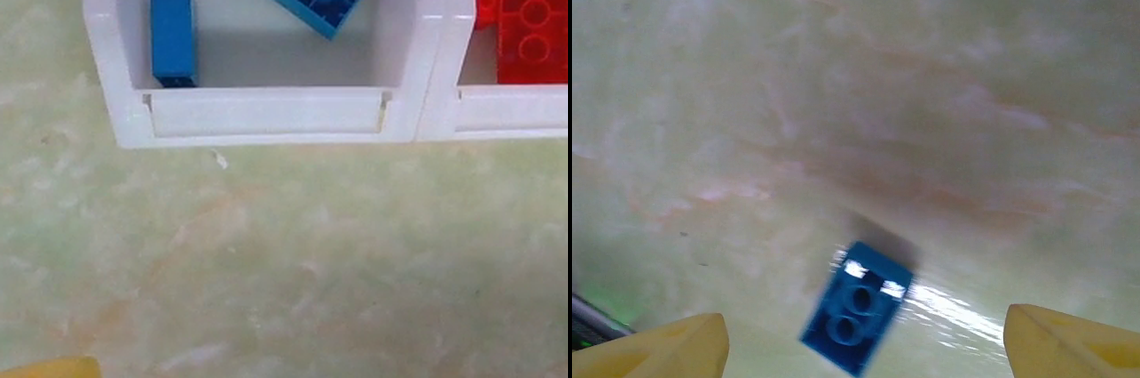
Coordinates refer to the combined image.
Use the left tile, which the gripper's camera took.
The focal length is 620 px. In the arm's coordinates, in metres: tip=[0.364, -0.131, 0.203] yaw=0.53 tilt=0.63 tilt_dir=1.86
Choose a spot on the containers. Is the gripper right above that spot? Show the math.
Containers: pixel (297, 113)
Where the gripper would land: (281, 261)
Error right in the image ≈ 0.002 m
Error up in the image ≈ 0.061 m
Image right, in the arm's axes = (cos(yaw), sin(yaw)) = (cos(0.53), sin(0.53)) = (0.863, 0.506)
Image up, in the arm's axes = (-sin(yaw), cos(yaw)) = (-0.506, 0.863)
Move = error right · image right + error up · image up = 0.002 · (0.863, 0.506) + 0.061 · (-0.506, 0.863) = (-0.029, 0.054) m
New position = tip + move = (0.364, -0.131) + (-0.029, 0.054) = (0.335, -0.077) m
Distance to move = √((-0.029)² + 0.054²) = 0.061 m
Lined up (within 0.02 m)? 0.061 ≥ 0.02, so no
